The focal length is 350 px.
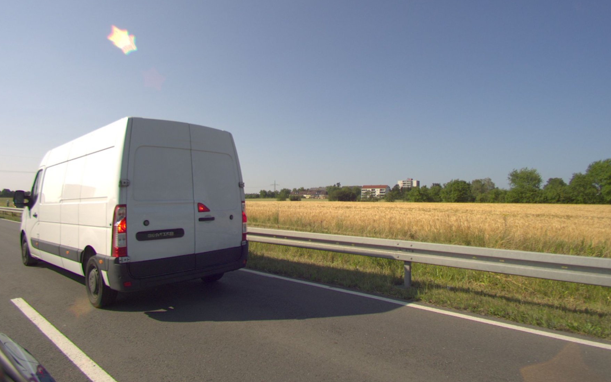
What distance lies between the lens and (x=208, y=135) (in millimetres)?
3381

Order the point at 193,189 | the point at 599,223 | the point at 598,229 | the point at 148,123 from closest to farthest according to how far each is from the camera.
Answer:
the point at 193,189, the point at 148,123, the point at 598,229, the point at 599,223

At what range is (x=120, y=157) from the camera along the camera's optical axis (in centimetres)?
406

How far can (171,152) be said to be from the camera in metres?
3.11

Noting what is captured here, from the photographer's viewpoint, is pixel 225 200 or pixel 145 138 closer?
pixel 225 200

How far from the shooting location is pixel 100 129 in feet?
16.0

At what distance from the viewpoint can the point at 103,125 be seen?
4.59 m

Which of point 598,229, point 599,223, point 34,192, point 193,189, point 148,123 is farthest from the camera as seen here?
point 599,223

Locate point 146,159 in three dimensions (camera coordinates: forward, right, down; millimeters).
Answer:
(3638, -1691, -325)

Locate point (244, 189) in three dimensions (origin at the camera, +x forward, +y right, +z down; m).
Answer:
(3.62, -0.64, -0.01)

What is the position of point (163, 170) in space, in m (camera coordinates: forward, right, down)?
(3.26, -1.36, -0.19)

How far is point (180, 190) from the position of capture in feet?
10.2

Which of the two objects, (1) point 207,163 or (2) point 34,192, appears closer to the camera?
(1) point 207,163

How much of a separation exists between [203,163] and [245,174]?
48cm

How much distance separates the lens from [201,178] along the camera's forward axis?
10.8ft

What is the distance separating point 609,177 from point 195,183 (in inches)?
3919

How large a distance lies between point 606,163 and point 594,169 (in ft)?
9.38

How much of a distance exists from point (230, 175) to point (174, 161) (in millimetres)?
611

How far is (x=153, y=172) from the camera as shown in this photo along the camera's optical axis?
138 inches

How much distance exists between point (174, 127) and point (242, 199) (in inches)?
37.9

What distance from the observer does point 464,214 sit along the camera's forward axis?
19100 mm

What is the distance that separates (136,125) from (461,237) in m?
11.4

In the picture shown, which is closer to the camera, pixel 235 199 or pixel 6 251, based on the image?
pixel 235 199
